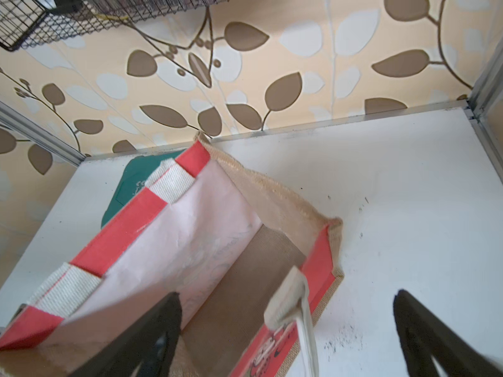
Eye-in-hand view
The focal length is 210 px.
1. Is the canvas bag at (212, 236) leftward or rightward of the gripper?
left
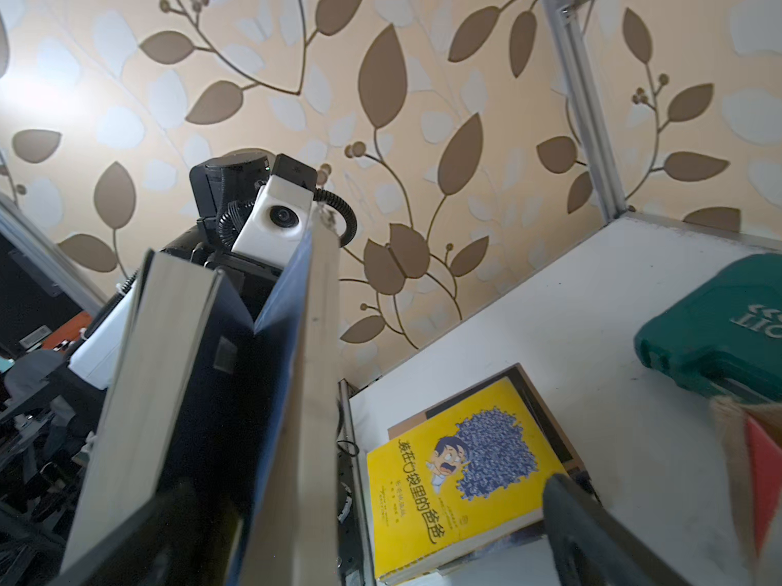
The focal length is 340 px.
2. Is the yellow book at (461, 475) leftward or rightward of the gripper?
right
